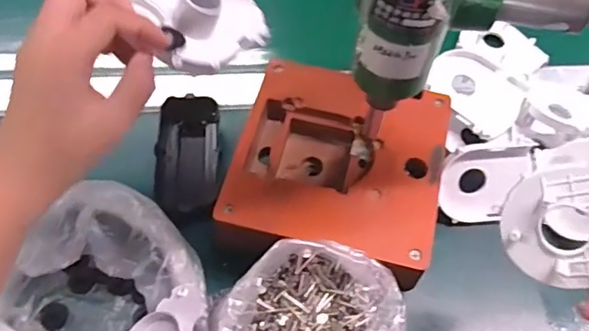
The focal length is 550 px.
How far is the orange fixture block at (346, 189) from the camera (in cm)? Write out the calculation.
Edge pixels: (237, 143), (436, 216)
True size ≈ 16.5 cm
Size in pixels = √((436 - 237)² + (216 - 143)²) = 212 px
Depth = focal length × true size / size in pixels = 550 × 16.5 / 212 = 42.8 cm
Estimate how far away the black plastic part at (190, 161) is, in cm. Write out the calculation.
Edge pixels: (187, 94), (185, 213)
True size ≈ 10.1 cm
Size in pixels = √((187 - 185)² + (213 - 94)²) = 119 px
Depth = focal length × true size / size in pixels = 550 × 10.1 / 119 = 46.7 cm
